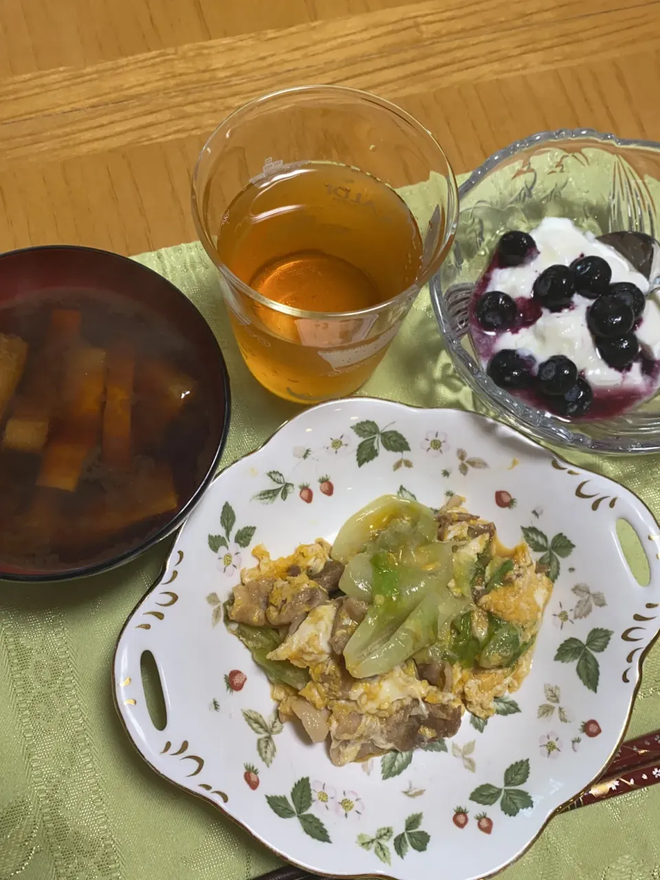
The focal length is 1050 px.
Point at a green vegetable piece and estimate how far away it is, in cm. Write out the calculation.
Location: (401, 616)
Endpoints: (355, 676), (449, 547)
Apparent size = √((449 - 355)² + (676 - 547)²) = 160 px
True size ≈ 5.6 cm
Distance from the camera = focal length · true size / apparent size = 1050 · 5.6 / 160 = 36.8 cm
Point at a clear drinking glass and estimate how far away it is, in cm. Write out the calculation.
Location: (321, 232)
Endpoints: (308, 401), (335, 86)
Apparent size = √((335 - 308)² + (401 - 86)²) = 316 px
True size ≈ 11.6 cm
Distance from the camera = focal length · true size / apparent size = 1050 · 11.6 / 316 = 38.5 cm
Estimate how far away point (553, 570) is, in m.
0.40
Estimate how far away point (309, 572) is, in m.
0.39
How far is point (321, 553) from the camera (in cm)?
39.6
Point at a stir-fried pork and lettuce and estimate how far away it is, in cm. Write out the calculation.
Location: (392, 625)
Endpoints: (253, 656), (551, 590)
Apparent size = √((551 - 253)² + (656 - 590)²) = 305 px
True size ≈ 11.1 cm
Distance from the camera = focal length · true size / apparent size = 1050 · 11.1 / 305 = 38.2 cm
